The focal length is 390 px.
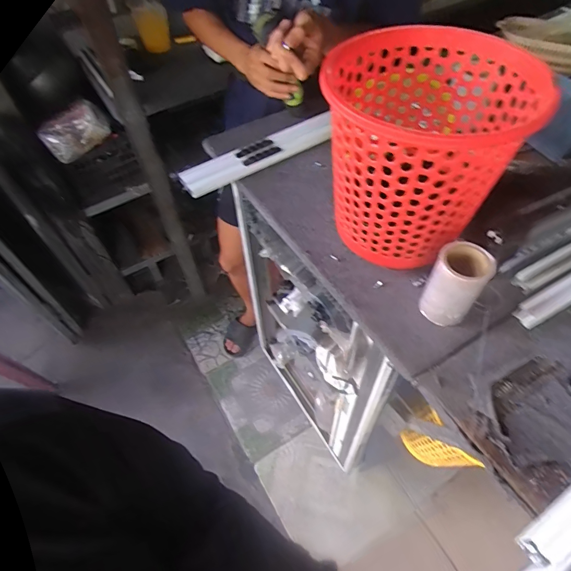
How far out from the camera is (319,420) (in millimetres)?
1276

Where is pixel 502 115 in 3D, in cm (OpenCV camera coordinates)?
(27.8, -21.8, 49.9)

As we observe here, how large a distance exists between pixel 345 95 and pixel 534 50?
2.068ft

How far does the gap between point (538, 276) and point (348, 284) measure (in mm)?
268

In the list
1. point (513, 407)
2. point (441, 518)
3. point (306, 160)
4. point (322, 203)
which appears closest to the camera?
point (513, 407)

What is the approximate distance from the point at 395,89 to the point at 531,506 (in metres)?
0.545

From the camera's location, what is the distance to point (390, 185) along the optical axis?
0.443 m

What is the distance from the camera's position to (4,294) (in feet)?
5.062

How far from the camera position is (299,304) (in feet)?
3.643

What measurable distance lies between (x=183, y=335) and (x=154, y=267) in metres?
0.307

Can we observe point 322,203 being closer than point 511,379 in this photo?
No

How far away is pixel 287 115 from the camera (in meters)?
0.799

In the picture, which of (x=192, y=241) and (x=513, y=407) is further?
(x=192, y=241)

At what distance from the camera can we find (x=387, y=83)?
55.3cm

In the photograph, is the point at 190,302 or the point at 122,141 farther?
the point at 190,302

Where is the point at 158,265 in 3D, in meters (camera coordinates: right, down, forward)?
(-0.522, -0.081, 1.610)

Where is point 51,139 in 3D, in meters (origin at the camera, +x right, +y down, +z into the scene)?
(-0.587, -0.367, 0.982)

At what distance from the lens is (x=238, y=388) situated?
1.498 m

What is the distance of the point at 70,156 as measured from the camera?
1060mm

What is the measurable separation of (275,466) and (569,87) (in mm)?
1302

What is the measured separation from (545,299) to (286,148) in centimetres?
50.2

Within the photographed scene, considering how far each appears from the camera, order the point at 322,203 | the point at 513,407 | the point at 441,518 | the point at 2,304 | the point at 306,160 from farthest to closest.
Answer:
the point at 2,304
the point at 441,518
the point at 306,160
the point at 322,203
the point at 513,407

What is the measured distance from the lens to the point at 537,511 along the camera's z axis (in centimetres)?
40.3
